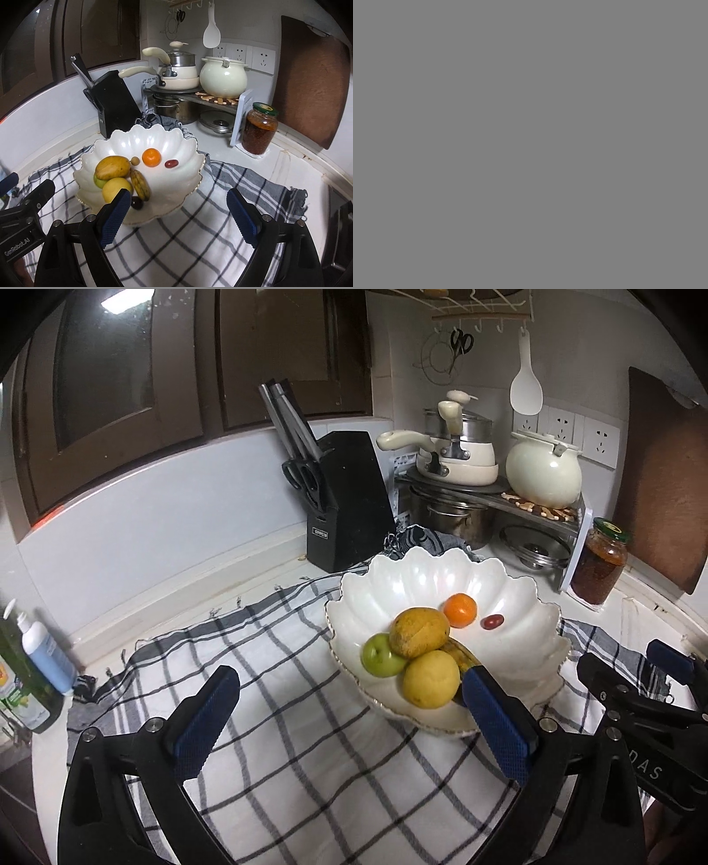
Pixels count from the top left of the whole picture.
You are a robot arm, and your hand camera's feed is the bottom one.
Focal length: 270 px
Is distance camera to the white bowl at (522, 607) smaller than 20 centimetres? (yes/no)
no
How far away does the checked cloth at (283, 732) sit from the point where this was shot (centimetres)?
24.5 centimetres
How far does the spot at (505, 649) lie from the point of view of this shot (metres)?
0.302 metres
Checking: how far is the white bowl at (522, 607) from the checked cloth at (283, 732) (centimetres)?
33.2 centimetres
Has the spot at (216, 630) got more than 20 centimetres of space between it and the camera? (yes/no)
yes
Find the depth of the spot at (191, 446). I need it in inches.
13.2 inches
